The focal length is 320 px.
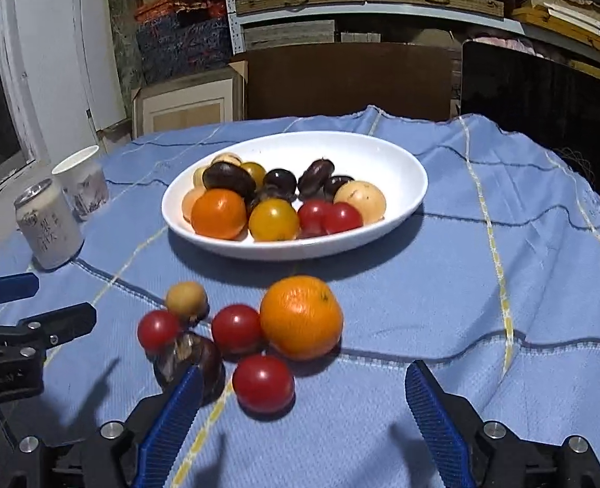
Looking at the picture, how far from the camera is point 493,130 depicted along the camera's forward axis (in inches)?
18.48

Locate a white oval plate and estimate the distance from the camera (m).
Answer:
(387, 157), 0.343 m

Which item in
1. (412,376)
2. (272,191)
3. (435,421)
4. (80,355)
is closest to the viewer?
(435,421)

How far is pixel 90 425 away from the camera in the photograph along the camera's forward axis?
0.471 ft

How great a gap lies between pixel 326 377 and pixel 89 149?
0.42m

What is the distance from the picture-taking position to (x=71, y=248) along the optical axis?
0.29m

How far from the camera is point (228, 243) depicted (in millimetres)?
212

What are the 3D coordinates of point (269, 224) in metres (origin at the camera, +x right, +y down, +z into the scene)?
(-0.022, -0.014, 0.229)

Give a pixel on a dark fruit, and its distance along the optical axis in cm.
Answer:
(179,354), 15.9 cm

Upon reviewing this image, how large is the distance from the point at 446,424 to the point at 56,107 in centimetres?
164.2

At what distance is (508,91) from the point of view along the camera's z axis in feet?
2.87

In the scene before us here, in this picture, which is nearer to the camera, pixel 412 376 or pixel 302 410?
pixel 412 376

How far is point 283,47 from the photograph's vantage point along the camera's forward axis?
114.5 cm

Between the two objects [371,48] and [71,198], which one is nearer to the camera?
[71,198]

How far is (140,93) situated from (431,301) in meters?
1.69

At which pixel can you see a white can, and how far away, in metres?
(49, 224), 0.262 metres

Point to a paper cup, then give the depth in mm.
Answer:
[83,183], 336 mm

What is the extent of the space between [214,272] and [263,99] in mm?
1212

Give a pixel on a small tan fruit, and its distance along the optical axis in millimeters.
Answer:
[187, 297], 198 millimeters

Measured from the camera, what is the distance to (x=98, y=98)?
1.24m

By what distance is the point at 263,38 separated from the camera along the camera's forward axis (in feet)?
3.88

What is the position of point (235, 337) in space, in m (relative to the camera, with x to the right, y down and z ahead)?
(-0.036, 0.052, 0.170)
